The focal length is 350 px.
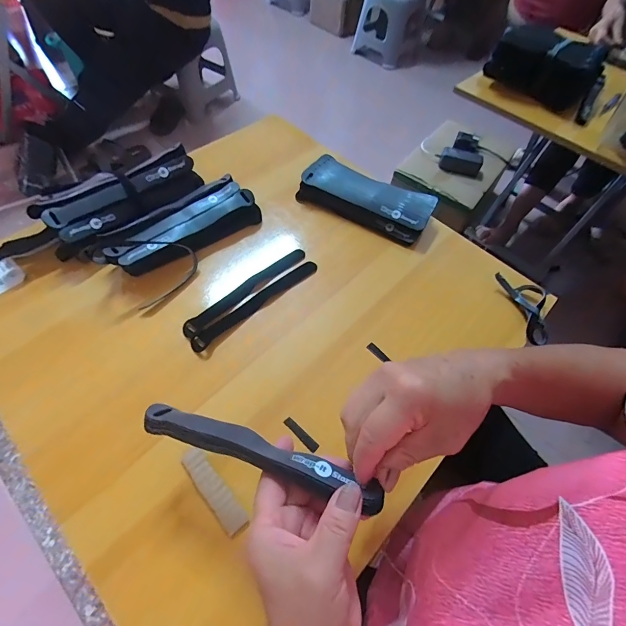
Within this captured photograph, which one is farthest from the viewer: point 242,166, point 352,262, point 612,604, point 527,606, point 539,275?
point 539,275

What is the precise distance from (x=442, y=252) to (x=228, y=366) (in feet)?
1.125

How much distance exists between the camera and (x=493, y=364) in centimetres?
25.5

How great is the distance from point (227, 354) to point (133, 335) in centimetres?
11.9

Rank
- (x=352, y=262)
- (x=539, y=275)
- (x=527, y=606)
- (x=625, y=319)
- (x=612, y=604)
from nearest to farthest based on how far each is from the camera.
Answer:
1. (x=612, y=604)
2. (x=527, y=606)
3. (x=352, y=262)
4. (x=625, y=319)
5. (x=539, y=275)

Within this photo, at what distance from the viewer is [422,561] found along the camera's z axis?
0.279 meters

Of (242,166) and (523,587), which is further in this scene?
(242,166)

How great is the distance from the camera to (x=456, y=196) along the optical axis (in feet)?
3.604

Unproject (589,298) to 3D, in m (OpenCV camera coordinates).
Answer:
(0.870, -0.044, 1.092)

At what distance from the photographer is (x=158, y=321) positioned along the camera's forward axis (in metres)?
0.429

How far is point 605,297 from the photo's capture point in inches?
41.98

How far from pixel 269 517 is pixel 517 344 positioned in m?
0.372

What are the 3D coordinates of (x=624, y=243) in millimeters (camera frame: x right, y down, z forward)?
(1096, -243, 1223)

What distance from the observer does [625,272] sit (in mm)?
1263

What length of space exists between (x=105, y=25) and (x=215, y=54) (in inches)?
16.19

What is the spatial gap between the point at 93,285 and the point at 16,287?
0.097 metres

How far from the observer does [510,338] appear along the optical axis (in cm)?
44.9

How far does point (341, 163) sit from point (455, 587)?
556 mm

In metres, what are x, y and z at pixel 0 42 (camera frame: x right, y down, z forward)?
(-0.995, -0.863, 1.106)

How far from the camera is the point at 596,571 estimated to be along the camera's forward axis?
0.616ft

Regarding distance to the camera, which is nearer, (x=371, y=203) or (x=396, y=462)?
(x=396, y=462)

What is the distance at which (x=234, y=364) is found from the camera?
0.399 metres

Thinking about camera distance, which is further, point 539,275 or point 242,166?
point 539,275
